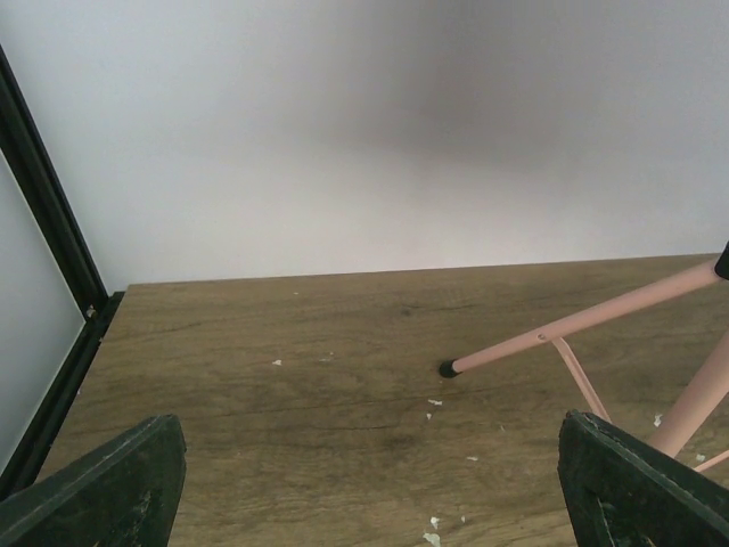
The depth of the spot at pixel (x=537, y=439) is 17.5 in.
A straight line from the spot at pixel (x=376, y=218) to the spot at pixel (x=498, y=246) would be 7.6 in long.
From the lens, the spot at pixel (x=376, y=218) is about 24.1 in away.
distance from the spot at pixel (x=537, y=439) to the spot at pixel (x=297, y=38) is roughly 19.0 in
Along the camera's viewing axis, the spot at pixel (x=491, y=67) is 20.0 in out.
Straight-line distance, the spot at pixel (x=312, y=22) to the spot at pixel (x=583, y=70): 12.5 in.
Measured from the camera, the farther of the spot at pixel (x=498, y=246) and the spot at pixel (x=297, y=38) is the spot at pixel (x=498, y=246).
